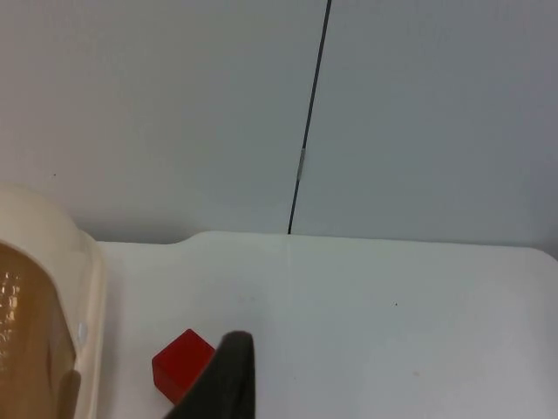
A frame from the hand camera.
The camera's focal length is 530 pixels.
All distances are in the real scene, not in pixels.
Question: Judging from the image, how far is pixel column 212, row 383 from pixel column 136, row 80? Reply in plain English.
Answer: Between pixel column 212, row 383 and pixel column 136, row 80, the distance is 49.8 cm.

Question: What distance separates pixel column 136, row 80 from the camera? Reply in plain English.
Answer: The camera is separated from pixel column 136, row 80 by 53.8 cm.

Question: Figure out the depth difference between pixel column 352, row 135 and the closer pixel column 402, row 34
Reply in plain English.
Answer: Pixel column 352, row 135 is farther from the camera than pixel column 402, row 34 by 8.6 cm.

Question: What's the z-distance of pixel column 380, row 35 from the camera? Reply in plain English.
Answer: The distance from the camera to pixel column 380, row 35 comes out to 51.2 cm.

